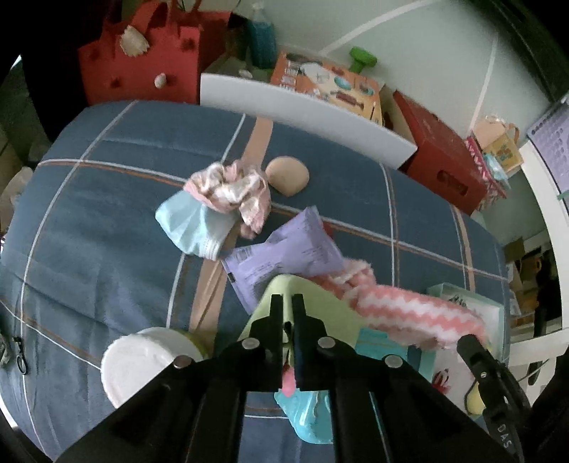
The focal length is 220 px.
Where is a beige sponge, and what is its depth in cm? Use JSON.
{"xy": [288, 175], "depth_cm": 24.0}
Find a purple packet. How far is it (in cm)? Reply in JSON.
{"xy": [285, 256], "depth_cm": 17.5}
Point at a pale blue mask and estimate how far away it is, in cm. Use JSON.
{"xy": [192, 224], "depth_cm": 18.1}
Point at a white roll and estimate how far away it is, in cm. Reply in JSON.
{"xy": [139, 360], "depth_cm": 7.6}
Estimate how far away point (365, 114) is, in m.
0.35
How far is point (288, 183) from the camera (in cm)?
24.0
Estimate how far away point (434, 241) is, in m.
0.30
